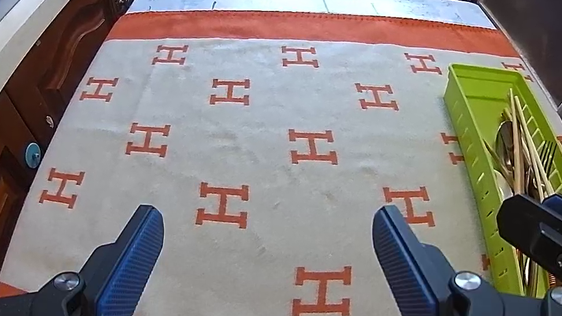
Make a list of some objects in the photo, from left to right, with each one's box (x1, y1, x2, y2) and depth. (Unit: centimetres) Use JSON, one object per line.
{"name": "metal spoon", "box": [496, 120, 514, 173], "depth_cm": 33.1}
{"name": "metal fork", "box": [539, 139, 558, 179], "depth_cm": 31.0}

